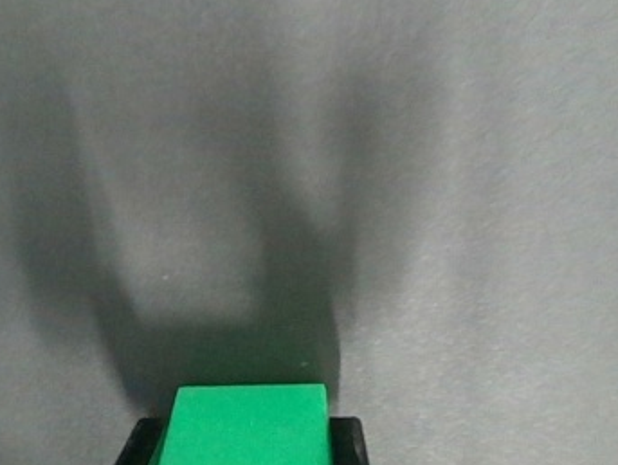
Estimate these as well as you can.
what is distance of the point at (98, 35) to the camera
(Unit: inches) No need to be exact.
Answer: 6 inches.
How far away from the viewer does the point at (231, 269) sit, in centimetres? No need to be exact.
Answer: 16 centimetres.
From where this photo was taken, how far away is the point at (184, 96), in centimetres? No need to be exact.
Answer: 15 centimetres.
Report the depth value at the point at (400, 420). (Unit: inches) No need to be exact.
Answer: 7 inches.
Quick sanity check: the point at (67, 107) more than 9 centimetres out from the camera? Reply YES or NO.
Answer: YES.
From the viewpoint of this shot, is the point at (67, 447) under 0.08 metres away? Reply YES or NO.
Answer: NO.
